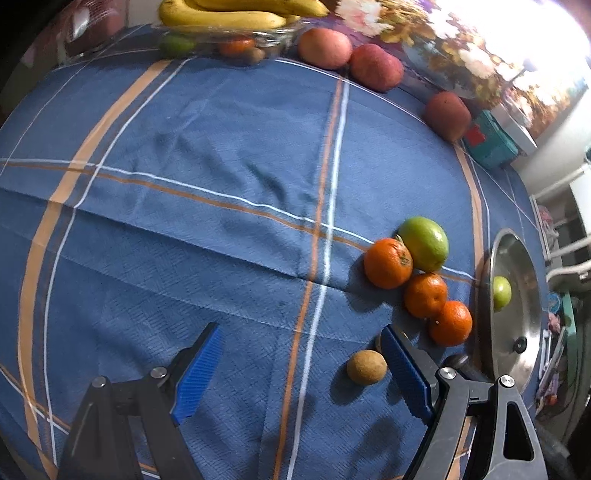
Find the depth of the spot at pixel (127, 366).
about 9.9 centimeters
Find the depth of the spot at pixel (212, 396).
about 10.8 centimeters
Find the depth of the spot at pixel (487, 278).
about 17.7 centimeters
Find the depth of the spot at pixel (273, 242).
about 15.1 centimeters
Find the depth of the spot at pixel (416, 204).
about 20.3 centimeters
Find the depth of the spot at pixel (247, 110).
about 18.6 centimeters
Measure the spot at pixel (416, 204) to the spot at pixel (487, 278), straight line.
about 11.2 centimeters
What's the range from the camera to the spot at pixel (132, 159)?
about 14.3 centimeters
